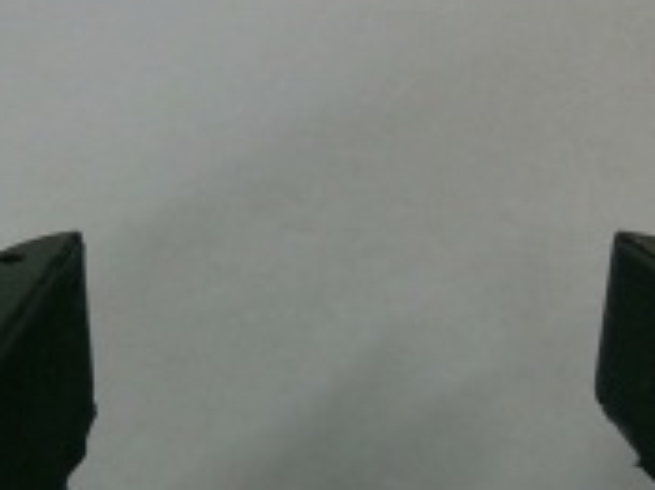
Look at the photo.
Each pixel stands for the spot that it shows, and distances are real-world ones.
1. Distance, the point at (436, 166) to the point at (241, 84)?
That's roughly 4.5 cm.
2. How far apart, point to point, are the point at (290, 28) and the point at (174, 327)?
roughly 7.1 cm
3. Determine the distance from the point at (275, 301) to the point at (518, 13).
I'd say 8.0 cm.
